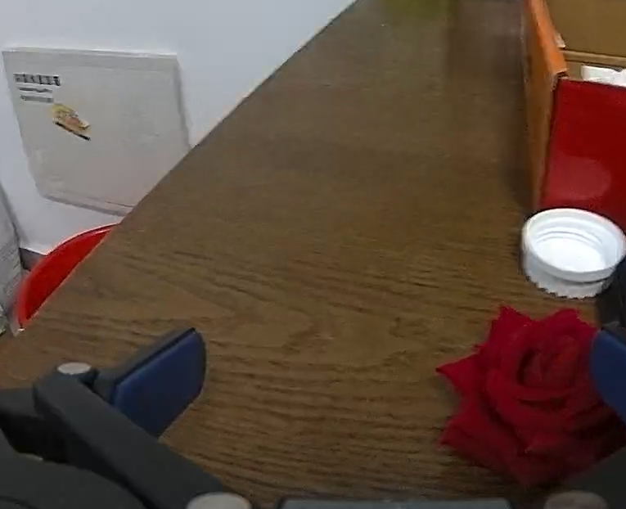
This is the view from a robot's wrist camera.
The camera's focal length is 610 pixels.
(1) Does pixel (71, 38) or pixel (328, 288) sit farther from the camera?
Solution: pixel (71, 38)
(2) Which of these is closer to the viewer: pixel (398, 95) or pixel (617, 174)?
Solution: pixel (617, 174)
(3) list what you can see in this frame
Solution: A wooden tabletop, a red fabric-looking rose, a white cap, an open red and orange box, part of a red round-rimmed container, a white panel with a label by the wall, and dark gripper fingers with blue pads.
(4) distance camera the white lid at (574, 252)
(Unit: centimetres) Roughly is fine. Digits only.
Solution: 22
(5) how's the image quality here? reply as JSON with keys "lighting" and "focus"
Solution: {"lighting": "evenly lit indoors", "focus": "slightly soft"}
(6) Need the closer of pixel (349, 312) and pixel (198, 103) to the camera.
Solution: pixel (349, 312)
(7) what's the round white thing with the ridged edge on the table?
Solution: It looks like a white plastic screw cap, lying with its open side up.
